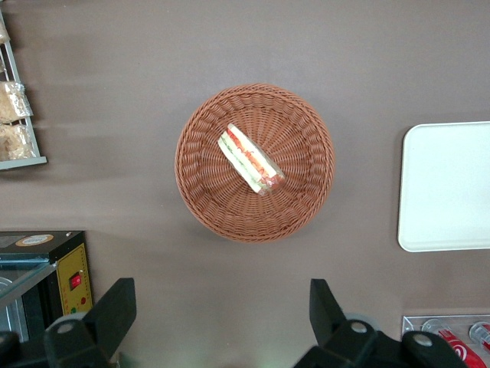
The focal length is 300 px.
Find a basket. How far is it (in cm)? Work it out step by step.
Pixel: (200, 186)
Edge pixels: (174, 162), (334, 162)
Apparent span = 334 - 174 = 160 px
Real span ≈ 29.1 cm
Distance = focal length * real span / apparent span = 300 * 29.1 / 160 = 54.6 cm
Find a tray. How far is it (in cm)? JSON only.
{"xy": [445, 186], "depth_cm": 60.3}
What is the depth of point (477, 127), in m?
0.579
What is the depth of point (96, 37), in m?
0.554
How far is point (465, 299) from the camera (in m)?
0.655
